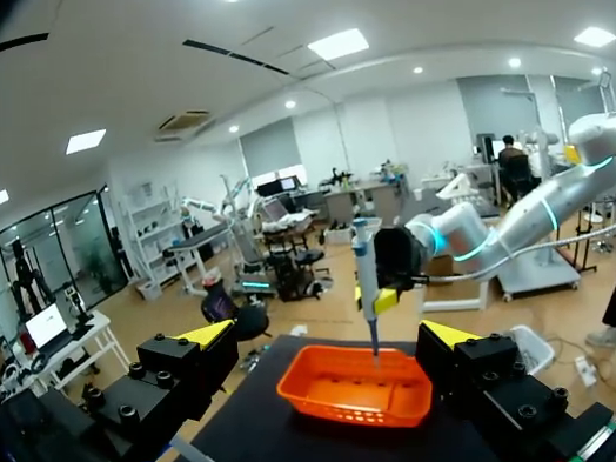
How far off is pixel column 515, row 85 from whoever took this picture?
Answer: about 3.07 m
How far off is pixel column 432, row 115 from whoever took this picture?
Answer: about 4.09 m
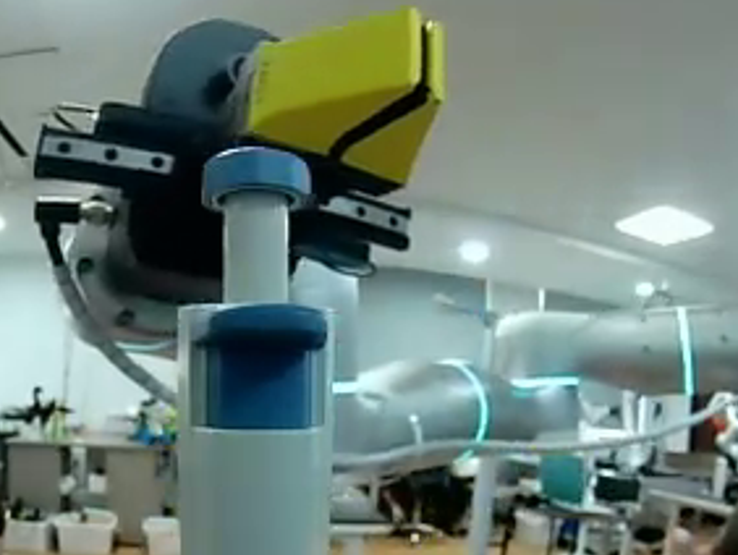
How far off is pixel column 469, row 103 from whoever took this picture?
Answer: about 2.78 m
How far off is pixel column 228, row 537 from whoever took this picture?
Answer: about 0.08 m
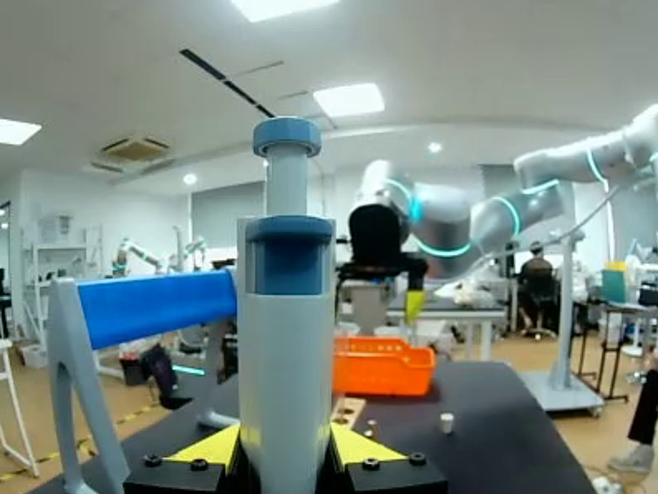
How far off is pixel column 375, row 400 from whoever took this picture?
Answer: about 0.65 m
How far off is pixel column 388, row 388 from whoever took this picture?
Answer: about 0.67 m
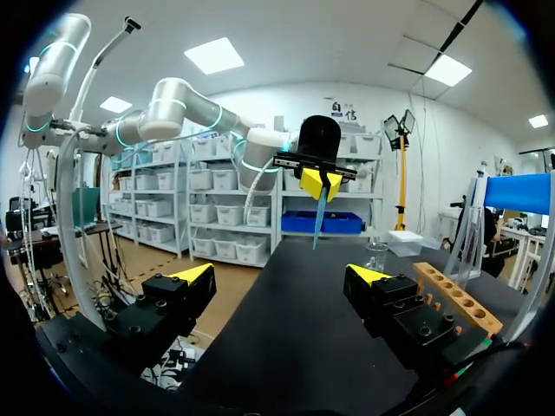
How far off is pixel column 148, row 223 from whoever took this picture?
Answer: about 2.60 m
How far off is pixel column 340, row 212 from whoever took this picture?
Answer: about 2.31 m
